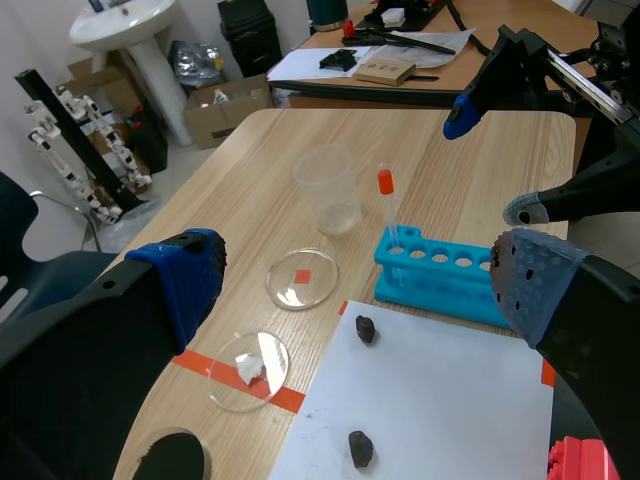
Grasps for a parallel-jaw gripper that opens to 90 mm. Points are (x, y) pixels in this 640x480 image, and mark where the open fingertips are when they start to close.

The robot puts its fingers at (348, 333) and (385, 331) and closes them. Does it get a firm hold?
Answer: Yes

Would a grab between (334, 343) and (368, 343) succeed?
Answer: No

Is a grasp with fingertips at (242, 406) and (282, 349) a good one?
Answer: No

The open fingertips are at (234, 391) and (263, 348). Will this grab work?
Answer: Yes

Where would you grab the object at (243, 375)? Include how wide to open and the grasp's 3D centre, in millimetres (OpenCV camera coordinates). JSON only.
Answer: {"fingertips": [[232, 383], [269, 352]], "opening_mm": 49, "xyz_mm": [-76, 128, 415]}

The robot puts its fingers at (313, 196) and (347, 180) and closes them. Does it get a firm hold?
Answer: No

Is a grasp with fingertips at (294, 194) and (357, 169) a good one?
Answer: Yes

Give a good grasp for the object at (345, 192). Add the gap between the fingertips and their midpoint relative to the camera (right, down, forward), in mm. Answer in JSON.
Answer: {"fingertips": [[292, 190], [360, 171]], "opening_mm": 90, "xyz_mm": [4, -85, 502]}

